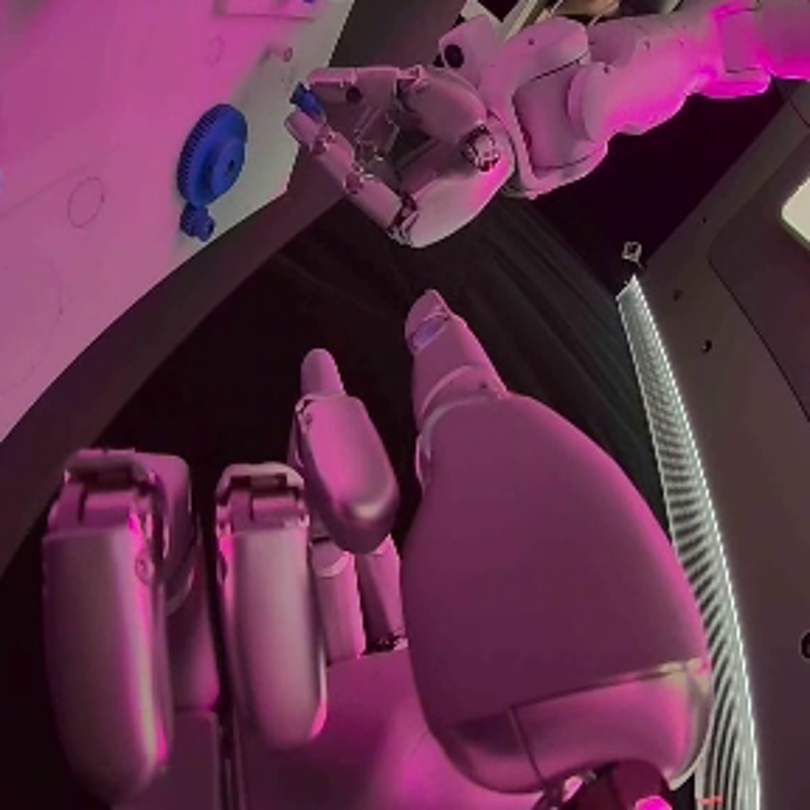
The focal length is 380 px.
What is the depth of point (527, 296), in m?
1.596
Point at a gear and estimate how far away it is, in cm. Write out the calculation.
Pixel: (212, 156)
Edge pixels: (188, 204), (235, 111)
Span in the image = √((235 - 188)² + (204 - 111)²) = 104 px
Actual span ≈ 5.9 cm
Depth = focal length · actual span / span in the image = 380 · 5.9 / 104 = 21.6 cm
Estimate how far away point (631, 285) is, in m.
2.786
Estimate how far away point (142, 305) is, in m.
0.240
